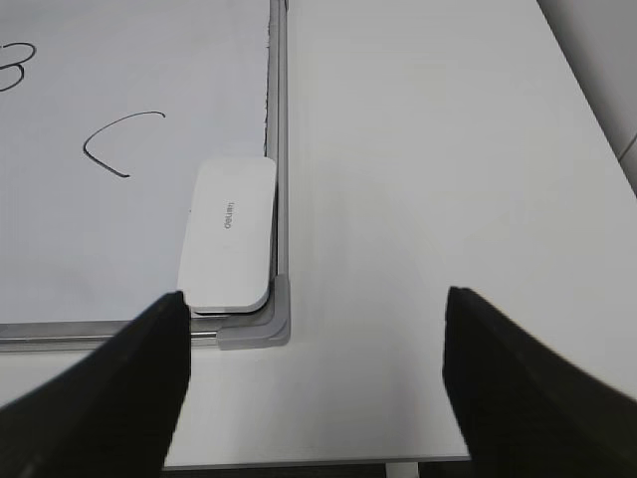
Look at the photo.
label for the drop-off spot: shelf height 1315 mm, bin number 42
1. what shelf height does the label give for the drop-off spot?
1315 mm
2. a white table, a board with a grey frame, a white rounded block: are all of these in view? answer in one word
yes
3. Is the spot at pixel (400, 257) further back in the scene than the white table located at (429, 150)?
no
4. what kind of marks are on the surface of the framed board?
there are a few curvy black pen strokes on it.
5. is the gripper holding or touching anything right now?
no, the gripper is open with nothing between its fingers.
